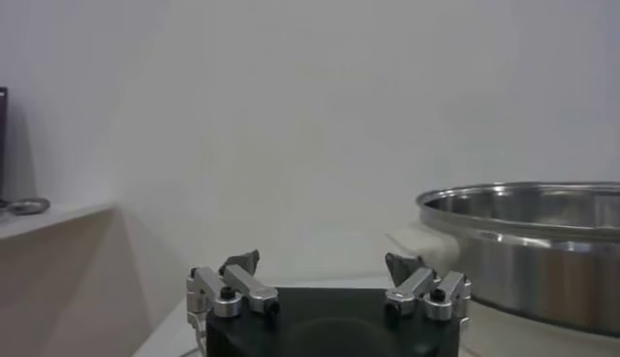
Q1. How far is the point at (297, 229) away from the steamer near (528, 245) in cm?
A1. 49.3 centimetres

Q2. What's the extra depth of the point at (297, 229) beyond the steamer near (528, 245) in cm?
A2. 44.5 centimetres

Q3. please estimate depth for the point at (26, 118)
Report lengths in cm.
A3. 68.3 centimetres

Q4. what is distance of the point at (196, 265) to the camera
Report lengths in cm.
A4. 71.4 centimetres

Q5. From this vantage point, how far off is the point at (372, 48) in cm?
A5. 65.7 centimetres

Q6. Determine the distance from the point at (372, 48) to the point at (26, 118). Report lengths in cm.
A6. 75.7 centimetres

